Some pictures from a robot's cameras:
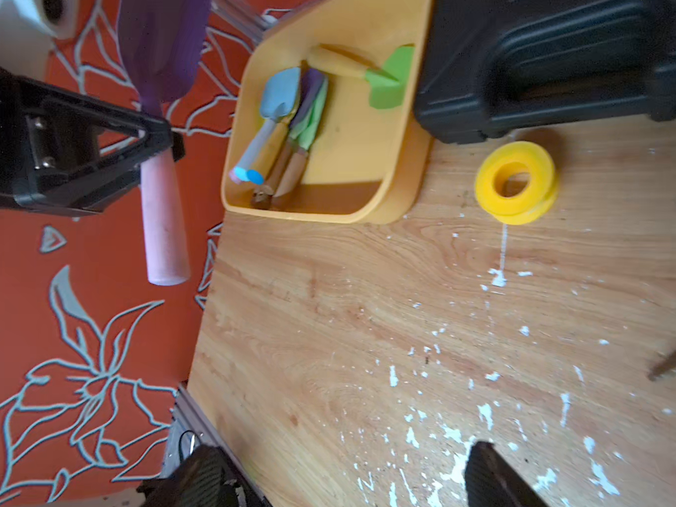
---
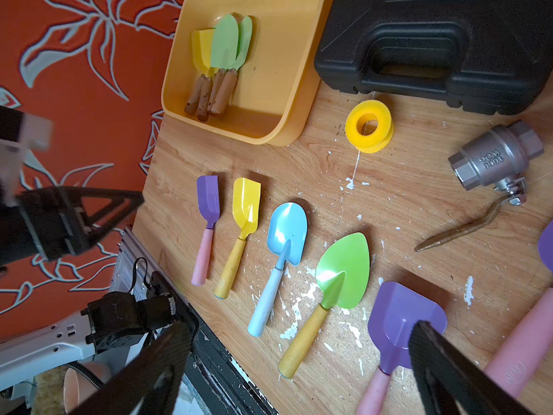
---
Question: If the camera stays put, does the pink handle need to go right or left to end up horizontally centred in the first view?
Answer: right

